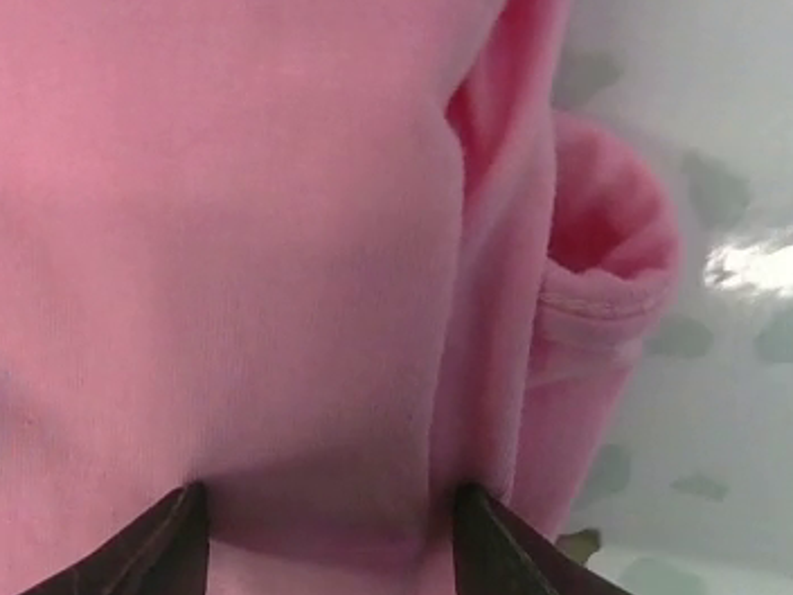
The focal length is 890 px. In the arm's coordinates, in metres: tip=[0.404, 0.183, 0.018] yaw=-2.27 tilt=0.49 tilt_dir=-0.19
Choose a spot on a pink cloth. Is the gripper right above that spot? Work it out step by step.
Pink cloth: pixel (55, 185)
Going straight down, the gripper lands at: (327, 510)
Gap right in the image ~ -0.038 m
Gap up in the image ~ 0.054 m
Image right, in the arm's axes = (cos(yaw), sin(yaw)) = (cos(-2.27), sin(-2.27)) = (-0.644, -0.765)
Image up, in the arm's axes = (-sin(yaw), cos(yaw)) = (0.765, -0.644)
Move = gap right * image right + gap up * image up = -0.038 * (-0.644, -0.765) + 0.054 * (0.765, -0.644) = (0.066, -0.006) m
Goal = tip + move = (0.404, 0.183) + (0.066, -0.006) = (0.470, 0.177) m
Distance to move = sqrt(0.066**2 + (-0.006)**2) = 0.066 m
Lined up (within 0.02 m)? 0.066 >= 0.02, so no
